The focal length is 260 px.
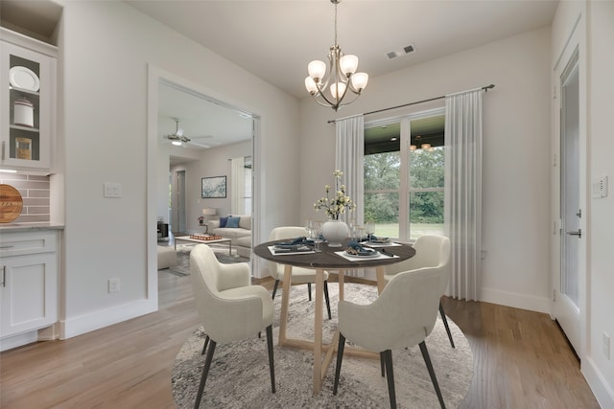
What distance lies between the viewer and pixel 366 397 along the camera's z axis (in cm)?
147

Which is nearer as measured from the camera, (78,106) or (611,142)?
(611,142)

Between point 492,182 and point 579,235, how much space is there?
1.28 meters

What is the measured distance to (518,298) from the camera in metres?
2.80

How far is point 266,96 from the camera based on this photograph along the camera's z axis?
3.99 m

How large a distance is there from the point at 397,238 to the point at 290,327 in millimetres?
2056

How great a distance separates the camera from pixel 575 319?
1.98m

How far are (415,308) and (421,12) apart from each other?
269 cm

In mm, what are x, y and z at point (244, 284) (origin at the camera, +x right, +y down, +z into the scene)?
(-496, 629, 2074)

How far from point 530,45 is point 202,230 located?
8.79 m

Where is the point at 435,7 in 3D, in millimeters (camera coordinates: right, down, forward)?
(1180, -1821, 2422)

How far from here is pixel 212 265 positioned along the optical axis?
181 centimetres

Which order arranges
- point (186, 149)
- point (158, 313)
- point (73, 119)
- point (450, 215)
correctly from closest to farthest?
1. point (73, 119)
2. point (158, 313)
3. point (450, 215)
4. point (186, 149)

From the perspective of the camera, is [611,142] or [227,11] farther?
[227,11]

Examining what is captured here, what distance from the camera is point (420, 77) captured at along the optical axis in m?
3.43

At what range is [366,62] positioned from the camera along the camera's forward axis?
11.2 feet

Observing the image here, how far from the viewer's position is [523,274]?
2.80 m

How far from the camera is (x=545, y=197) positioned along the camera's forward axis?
2.70 m

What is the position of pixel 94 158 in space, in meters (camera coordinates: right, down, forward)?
(-1.86, -0.40, 2.30)

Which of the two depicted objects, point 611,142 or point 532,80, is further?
point 532,80

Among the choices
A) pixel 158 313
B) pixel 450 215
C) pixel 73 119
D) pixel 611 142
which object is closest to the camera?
pixel 611 142

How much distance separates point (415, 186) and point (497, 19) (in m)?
1.89

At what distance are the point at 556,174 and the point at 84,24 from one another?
444cm
